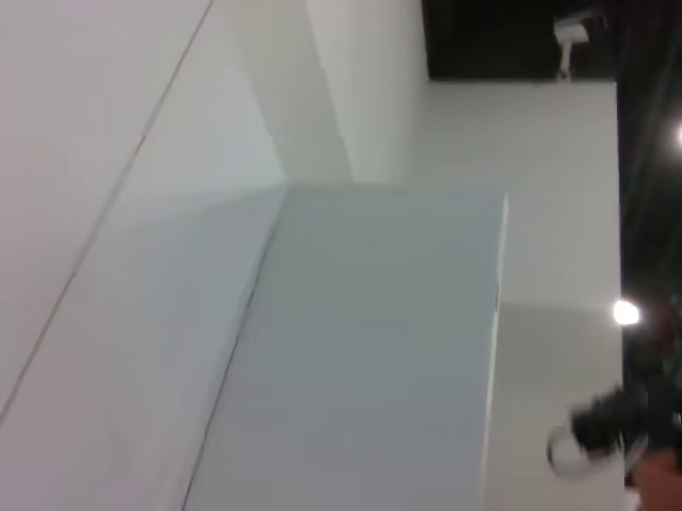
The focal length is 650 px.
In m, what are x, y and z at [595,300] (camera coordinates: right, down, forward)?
(0.847, 0.138, 2.122)

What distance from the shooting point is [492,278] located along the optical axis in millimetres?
993

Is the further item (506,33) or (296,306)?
(506,33)

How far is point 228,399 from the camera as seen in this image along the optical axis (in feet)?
3.051

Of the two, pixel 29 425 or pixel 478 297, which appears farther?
pixel 478 297

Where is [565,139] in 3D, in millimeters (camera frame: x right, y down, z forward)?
(890, -457, 2516)

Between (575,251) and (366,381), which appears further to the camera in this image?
(575,251)

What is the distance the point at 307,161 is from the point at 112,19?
0.746 m

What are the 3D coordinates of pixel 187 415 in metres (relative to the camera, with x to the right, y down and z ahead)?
(-0.192, 0.206, 0.852)

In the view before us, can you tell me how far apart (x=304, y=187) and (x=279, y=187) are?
49mm

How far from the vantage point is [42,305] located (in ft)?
1.960

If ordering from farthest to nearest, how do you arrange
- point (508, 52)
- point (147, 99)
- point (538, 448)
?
point (508, 52)
point (538, 448)
point (147, 99)

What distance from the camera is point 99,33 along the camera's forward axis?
664 mm

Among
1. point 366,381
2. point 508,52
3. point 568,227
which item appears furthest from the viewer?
point 508,52

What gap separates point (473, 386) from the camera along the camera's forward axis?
89.5 centimetres

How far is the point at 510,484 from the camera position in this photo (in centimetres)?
188.6

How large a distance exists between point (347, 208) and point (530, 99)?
1835 mm

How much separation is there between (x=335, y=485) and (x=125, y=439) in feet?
0.908

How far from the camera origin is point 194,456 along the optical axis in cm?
87.5

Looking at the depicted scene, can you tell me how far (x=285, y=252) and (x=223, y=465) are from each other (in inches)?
13.93

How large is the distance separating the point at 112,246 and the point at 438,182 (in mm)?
1958

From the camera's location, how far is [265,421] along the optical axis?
0.905 meters

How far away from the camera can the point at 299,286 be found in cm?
102.7
